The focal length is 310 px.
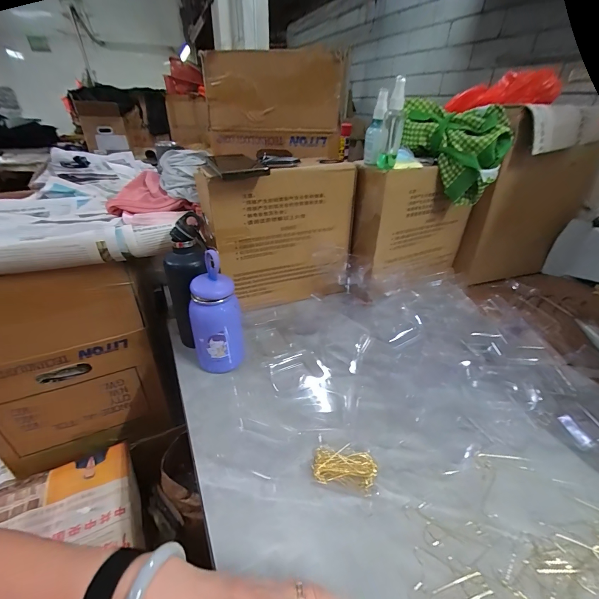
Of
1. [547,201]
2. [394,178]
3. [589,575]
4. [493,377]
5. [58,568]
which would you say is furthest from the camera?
[547,201]

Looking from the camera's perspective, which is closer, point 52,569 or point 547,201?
point 52,569

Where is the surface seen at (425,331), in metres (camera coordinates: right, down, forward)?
(0.223, 0.057, 0.544)

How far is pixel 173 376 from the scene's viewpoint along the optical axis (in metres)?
0.708

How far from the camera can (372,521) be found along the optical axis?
1.053 feet

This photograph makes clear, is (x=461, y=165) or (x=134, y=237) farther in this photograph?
(x=461, y=165)

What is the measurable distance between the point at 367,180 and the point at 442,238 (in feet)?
0.805

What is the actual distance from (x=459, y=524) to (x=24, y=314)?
2.266ft

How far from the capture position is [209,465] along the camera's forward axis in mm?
367

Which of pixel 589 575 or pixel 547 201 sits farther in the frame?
pixel 547 201

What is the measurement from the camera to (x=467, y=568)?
290 mm

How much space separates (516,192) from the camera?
0.695m

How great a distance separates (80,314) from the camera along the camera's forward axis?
1.800ft

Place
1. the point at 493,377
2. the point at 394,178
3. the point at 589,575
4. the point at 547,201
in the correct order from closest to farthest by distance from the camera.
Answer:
the point at 589,575
the point at 493,377
the point at 394,178
the point at 547,201

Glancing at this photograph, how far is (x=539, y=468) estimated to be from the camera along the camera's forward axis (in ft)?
1.217

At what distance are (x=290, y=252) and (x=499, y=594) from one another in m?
0.536

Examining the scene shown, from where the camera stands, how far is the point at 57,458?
0.675m

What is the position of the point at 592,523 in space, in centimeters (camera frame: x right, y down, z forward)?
(30.9, 23.6, 32.5)

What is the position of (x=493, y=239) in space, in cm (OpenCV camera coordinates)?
(46.3, -14.4, 73.5)

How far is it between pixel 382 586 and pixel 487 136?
0.660m

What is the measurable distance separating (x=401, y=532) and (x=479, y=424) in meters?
0.186

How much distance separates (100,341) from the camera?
589 mm

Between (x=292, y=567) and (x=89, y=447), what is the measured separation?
0.636 metres
